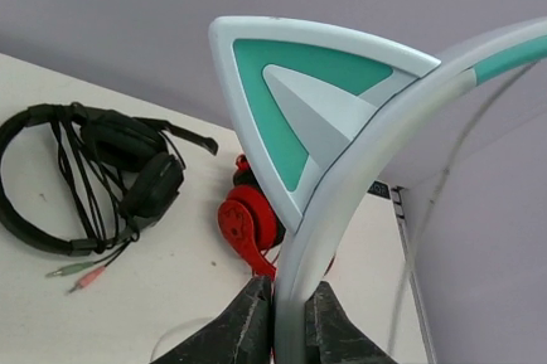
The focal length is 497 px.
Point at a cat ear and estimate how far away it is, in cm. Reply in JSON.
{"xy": [294, 80], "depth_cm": 11.4}
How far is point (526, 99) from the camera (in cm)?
76.2
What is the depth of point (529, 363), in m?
0.758
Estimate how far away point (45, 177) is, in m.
0.524
